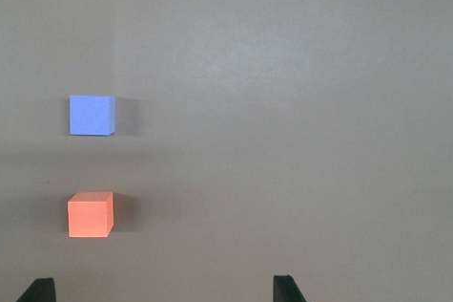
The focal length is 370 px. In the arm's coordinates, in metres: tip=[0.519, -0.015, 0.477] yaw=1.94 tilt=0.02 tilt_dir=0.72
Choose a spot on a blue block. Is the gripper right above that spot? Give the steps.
Blue block: at (92, 113)
Where the gripper would land: (178, 146)
Offset right in the image ≈ -0.132 m
Offset up in the image ≈ 0.062 m
Image right, in the arm's axes = (cos(yaw), sin(yaw)) = (cos(1.94), sin(1.94)) = (-0.361, 0.933)
Image up, in the arm's axes = (-sin(yaw), cos(yaw)) = (-0.933, -0.361)
Move = offset right · image right + offset up · image up = -0.132 · (-0.361, 0.933) + 0.062 · (-0.933, -0.361) = (-0.010, -0.146) m
New position = tip + move = (0.519, -0.015) + (-0.010, -0.146) = (0.509, -0.161) m
Length of the move = √((-0.010)² + (-0.146)²) = 0.146 m
Lined up (within 0.02 m)? 0.146 ≥ 0.02, so no
